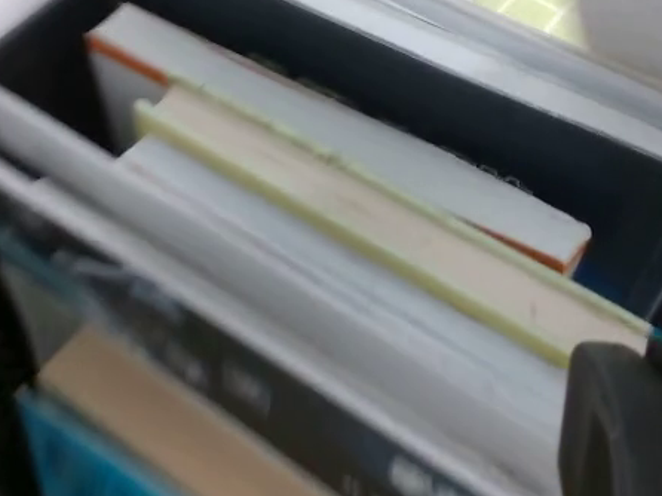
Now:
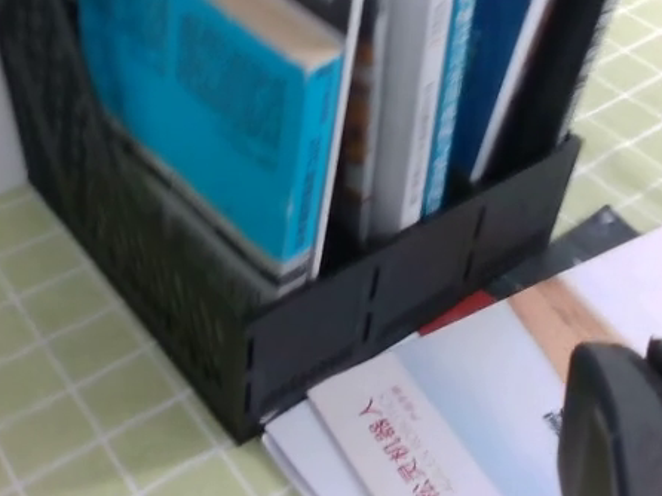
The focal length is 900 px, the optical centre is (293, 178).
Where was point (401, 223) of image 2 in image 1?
out of view
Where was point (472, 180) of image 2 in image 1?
hidden
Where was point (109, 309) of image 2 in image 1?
out of view
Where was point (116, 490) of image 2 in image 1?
out of view
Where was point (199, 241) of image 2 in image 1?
out of view
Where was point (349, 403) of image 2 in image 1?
out of view
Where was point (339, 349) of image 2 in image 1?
out of view
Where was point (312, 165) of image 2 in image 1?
out of view
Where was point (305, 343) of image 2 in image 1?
out of view
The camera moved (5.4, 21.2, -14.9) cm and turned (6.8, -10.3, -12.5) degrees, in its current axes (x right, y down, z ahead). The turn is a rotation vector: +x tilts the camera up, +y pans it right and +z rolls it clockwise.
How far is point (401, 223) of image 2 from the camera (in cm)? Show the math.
In image 1: out of view, so can't triangulate
Depth by eye ≈ 46.2 cm
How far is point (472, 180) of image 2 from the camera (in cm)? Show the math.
In image 1: hidden, so can't triangulate
Depth by eye ≈ 53.6 cm
